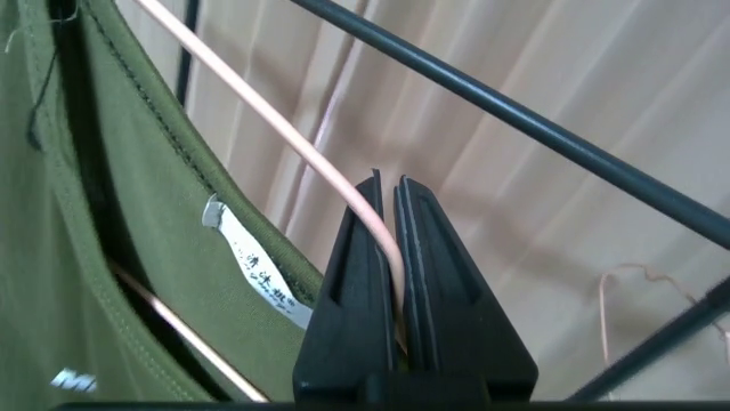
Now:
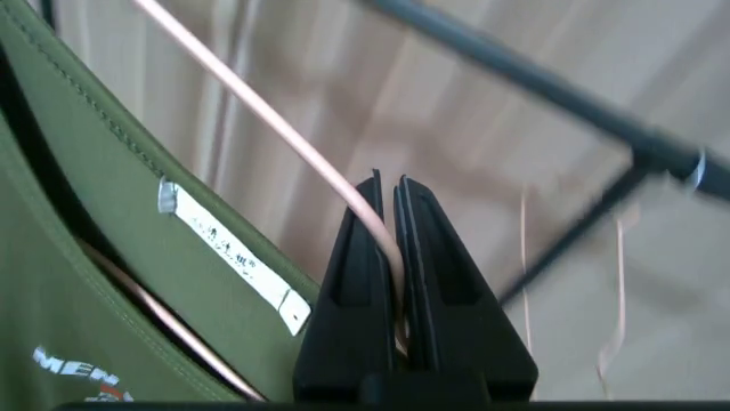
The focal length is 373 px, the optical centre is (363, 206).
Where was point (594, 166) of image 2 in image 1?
[682, 258]
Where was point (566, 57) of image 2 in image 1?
[652, 147]
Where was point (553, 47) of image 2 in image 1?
[639, 137]
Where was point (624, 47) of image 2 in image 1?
[719, 141]
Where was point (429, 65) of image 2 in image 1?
[507, 145]
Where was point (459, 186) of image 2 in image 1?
[528, 264]
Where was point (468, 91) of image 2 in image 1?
[545, 172]
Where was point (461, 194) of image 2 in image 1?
[530, 272]
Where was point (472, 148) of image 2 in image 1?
[545, 228]
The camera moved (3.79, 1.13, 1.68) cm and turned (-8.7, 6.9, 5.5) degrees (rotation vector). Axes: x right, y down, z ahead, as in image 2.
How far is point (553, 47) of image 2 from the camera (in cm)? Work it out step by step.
Match in image 1: (639, 137)
Lens distortion: small
Without the rotation = (639, 137) rotated by (8.7, -6.9, -5.5) degrees = (575, 60)
Disparity in x = 575 - 553 = 22 px
Pixels from centre = 575 - 363 = 212 px
Depth = (focal length * move right - pixels from centre * move ahead) / disparity = (373 * 3.79 - 212 * 1.68) / 22 = (1413.67 - 356.16) / 22 = 1057.51 / 22 = 48.1 cm
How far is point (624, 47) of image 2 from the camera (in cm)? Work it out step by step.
Match in image 1: (719, 141)
Lens distortion: small
Without the rotation = (719, 141) rotated by (8.7, -6.9, -5.5) degrees = (645, 60)
Disparity in x = 645 - 624 = 21 px
Pixels from centre = 645 - 363 = 282 px
Depth = (focal length * move right - pixels from centre * move ahead) / disparity = (373 * 3.79 - 282 * 1.68) / 21 = (1413.67 - 473.76) / 21 = 939.91 / 21 = 44.8 cm
